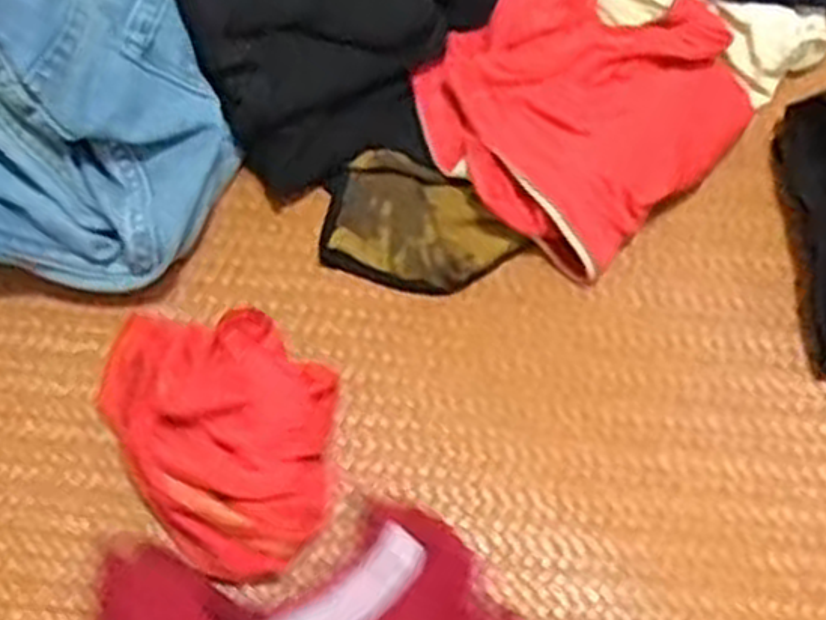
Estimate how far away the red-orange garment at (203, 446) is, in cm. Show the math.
Edge pixels: (230, 310), (230, 585)
Real size: about 14.2 cm
Size in the image = 585 - 310 = 275 px
Focal length: about 1150 px
Distance = focal length * real size / size in the image = 1150 * 14.2 / 275 = 59.4 cm
